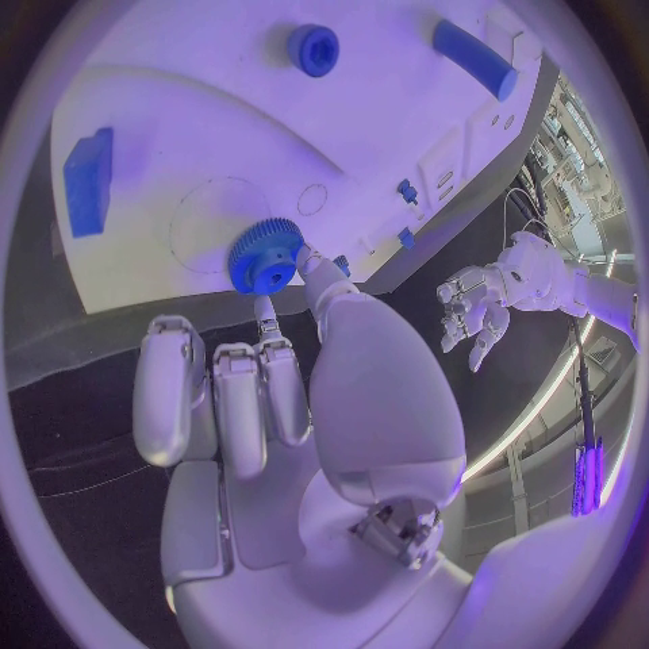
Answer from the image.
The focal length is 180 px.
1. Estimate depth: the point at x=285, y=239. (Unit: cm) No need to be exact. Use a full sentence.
In this image, the depth of the point at x=285, y=239 is roughly 12 centimetres.
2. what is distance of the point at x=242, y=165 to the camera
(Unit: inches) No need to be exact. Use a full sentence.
The depth of the point at x=242, y=165 is 3 inches.
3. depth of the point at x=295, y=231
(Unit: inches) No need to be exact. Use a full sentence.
Relative to the camera, the point at x=295, y=231 sits at a depth of 5 inches.
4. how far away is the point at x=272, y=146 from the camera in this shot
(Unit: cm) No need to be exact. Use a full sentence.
The camera sees the point at x=272, y=146 at a depth of 7 centimetres.
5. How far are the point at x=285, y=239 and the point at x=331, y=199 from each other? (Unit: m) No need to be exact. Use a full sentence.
The straight-line distance between the point at x=285, y=239 and the point at x=331, y=199 is 0.04 metres.
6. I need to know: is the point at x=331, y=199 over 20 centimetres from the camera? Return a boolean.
False
